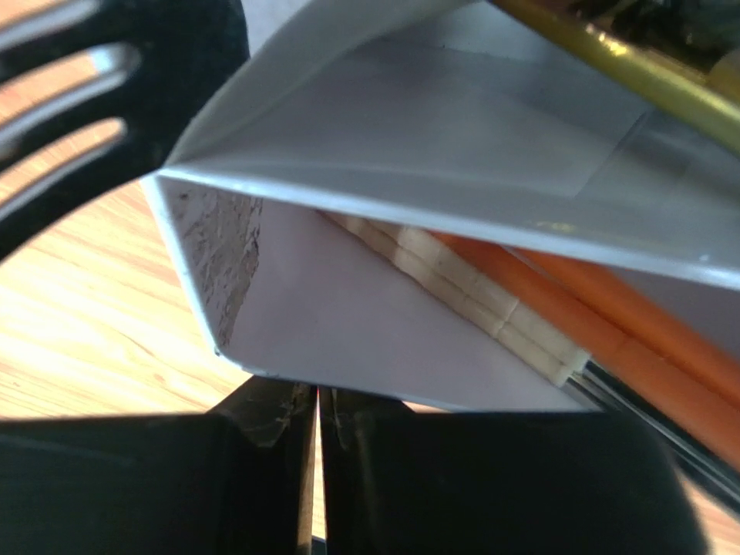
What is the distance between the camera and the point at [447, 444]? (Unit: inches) Approximately 1.3 in
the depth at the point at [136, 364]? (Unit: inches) Approximately 7.6 in
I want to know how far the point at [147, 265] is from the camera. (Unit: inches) Approximately 6.5 in
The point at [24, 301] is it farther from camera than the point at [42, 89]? Yep
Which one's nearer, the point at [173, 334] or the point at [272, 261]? The point at [272, 261]
